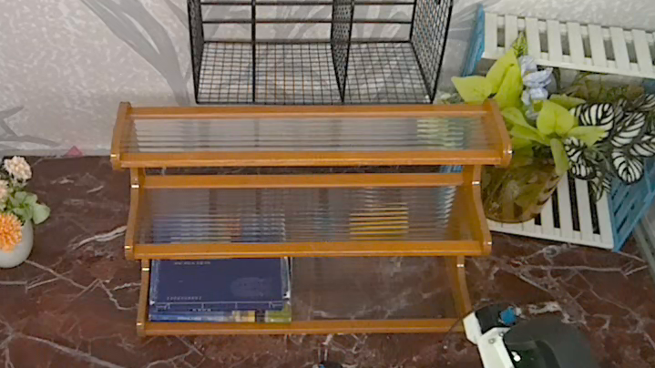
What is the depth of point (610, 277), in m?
1.06
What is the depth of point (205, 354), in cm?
97.8
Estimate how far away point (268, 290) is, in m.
1.00
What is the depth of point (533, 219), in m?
1.12
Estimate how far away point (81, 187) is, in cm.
119.3
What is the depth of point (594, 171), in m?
0.89
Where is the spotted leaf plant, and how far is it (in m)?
(632, 138), 0.899 m
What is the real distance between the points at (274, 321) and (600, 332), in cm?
48.8
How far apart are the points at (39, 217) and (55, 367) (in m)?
0.23
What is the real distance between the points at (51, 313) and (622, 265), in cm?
90.6
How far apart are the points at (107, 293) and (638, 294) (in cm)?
83.0
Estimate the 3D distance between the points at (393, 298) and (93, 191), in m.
0.55
